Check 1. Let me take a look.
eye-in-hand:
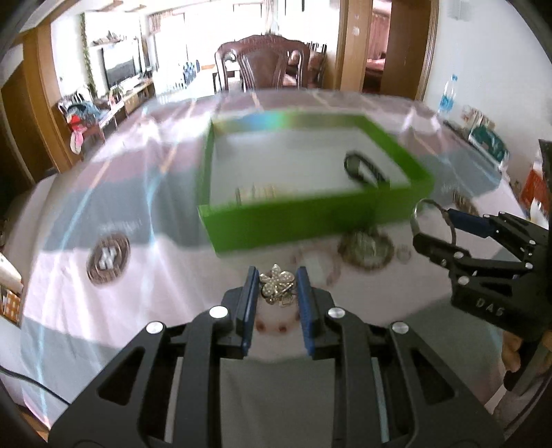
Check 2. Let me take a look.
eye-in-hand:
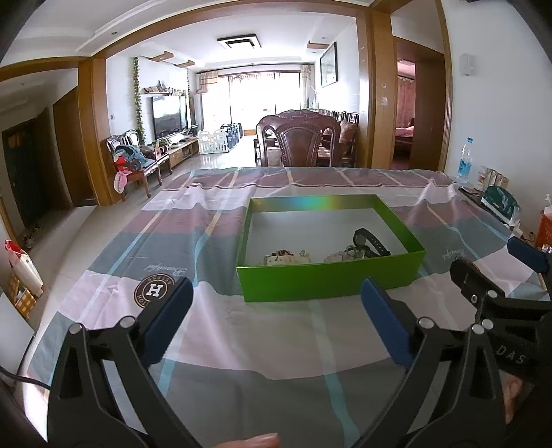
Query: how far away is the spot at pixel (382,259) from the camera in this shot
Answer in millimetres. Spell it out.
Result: Two hundred fifty-three millimetres.
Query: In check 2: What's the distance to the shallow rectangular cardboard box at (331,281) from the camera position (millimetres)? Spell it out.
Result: Two hundred sixty-nine millimetres.
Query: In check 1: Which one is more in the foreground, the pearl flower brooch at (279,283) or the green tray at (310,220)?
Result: The pearl flower brooch.
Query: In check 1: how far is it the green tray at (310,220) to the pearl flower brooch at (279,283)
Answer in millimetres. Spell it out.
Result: Ninety-nine millimetres.
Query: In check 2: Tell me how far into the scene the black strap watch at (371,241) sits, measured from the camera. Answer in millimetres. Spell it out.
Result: Three hundred forty-eight millimetres.
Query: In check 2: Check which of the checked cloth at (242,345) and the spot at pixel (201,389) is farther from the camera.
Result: The checked cloth at (242,345).
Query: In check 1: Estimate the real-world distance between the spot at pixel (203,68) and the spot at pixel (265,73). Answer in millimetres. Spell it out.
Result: Four thousand nine hundred fifteen millimetres.
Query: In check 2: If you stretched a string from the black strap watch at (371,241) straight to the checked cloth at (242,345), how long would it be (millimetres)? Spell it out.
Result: Two hundred sixty-nine millimetres.
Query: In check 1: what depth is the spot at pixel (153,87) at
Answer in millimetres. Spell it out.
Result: Three thousand four hundred thirty-one millimetres.
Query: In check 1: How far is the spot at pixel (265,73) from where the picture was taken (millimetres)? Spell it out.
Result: Eight hundred thirty-eight millimetres.
